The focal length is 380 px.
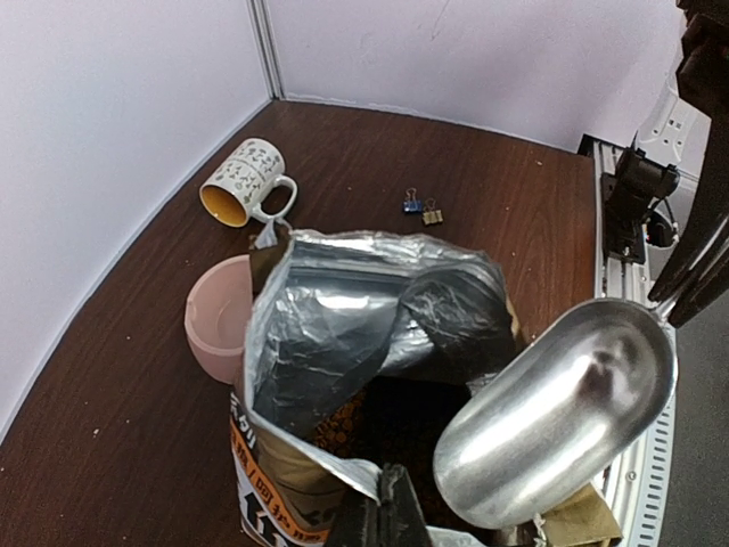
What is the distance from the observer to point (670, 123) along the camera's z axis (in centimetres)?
33.5

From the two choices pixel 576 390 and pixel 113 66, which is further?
pixel 113 66

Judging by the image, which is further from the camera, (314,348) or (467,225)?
(467,225)

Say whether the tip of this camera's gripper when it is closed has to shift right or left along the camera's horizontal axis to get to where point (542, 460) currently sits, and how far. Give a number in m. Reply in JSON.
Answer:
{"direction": "right", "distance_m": 0.066}

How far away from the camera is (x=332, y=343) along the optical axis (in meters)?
0.170

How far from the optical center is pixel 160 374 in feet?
1.390

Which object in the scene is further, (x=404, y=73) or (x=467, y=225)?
(x=404, y=73)

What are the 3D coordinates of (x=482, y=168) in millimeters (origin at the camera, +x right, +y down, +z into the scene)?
(181, -197, 605)

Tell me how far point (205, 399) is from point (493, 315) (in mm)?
360

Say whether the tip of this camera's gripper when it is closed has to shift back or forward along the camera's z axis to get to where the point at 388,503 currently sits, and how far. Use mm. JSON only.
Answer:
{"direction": "back", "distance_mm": 19}

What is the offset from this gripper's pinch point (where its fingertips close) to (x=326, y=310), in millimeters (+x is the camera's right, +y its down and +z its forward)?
(-21, -42, 69)

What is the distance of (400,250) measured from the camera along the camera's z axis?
0.150 metres

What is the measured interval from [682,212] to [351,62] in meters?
0.723

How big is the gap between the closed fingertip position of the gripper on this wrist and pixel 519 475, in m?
0.075

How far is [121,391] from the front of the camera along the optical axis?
0.410 metres

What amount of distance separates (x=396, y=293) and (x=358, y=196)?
43.8 centimetres

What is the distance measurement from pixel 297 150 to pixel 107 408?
1.736 ft

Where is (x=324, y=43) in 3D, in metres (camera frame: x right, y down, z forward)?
(-0.108, -0.521, 0.709)

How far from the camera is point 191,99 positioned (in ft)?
2.035

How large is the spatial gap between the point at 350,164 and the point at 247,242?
0.220m

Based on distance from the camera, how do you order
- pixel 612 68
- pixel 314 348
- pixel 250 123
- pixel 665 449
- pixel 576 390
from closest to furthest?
pixel 576 390 → pixel 314 348 → pixel 665 449 → pixel 612 68 → pixel 250 123

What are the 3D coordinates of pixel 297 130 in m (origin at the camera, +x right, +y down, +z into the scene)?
(-0.152, -0.309, 0.712)

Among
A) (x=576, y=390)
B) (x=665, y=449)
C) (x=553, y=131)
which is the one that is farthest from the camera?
(x=553, y=131)

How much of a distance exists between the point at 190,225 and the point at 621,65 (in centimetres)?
79.9

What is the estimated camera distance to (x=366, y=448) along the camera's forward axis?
0.742 ft

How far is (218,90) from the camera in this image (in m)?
0.675

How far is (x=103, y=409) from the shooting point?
0.395 metres
